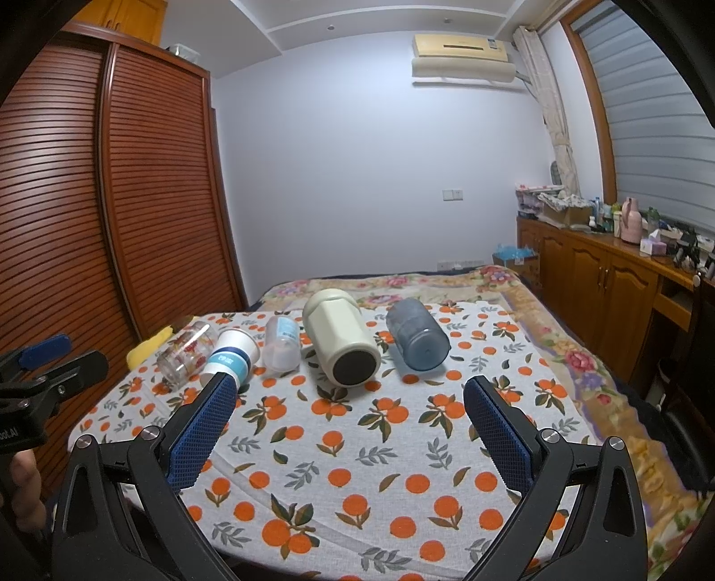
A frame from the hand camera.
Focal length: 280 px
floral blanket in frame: 1
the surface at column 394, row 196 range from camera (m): 2.12
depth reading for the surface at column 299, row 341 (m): 0.38
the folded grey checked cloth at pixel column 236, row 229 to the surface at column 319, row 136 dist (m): can't see any folded grey checked cloth
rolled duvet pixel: no rolled duvet visible
